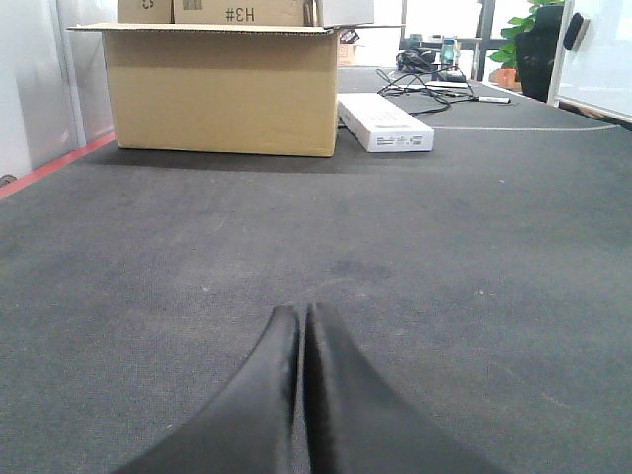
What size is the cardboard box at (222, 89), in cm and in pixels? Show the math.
Physical size ≈ 44.9 cm
Opposite edges: (109, 87), (336, 91)
Size in pixels = sqrt((336 - 109)^2 + (91 - 87)^2) = 227 px
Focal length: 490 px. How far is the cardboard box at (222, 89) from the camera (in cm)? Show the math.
Distance from the camera = focal length * physical size / size in pixels = 490 * 44.9 / 227 = 96.9 cm
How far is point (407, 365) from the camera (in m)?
0.387
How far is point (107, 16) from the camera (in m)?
1.264
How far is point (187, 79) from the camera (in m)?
0.958
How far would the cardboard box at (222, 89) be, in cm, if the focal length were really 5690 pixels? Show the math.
Distance from the camera = focal length * physical size / size in pixels = 5690 * 44.9 / 227 = 1125.5 cm
